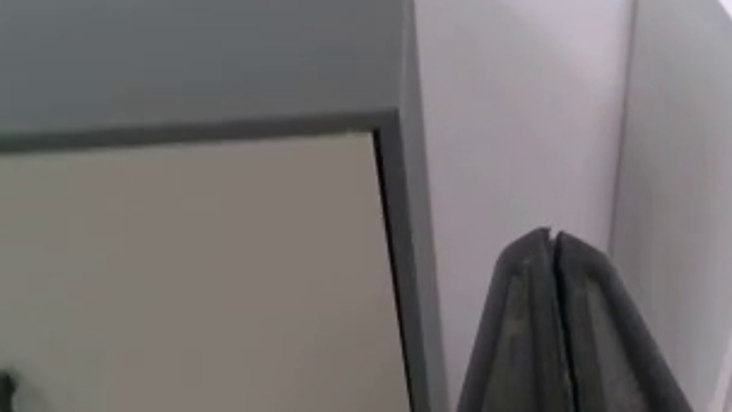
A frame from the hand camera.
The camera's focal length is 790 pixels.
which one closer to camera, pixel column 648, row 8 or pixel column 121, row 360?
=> Pixel column 121, row 360
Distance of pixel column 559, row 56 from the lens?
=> 0.588 meters
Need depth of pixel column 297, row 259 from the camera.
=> 0.388 meters
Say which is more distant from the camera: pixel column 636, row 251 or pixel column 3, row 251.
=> Pixel column 636, row 251
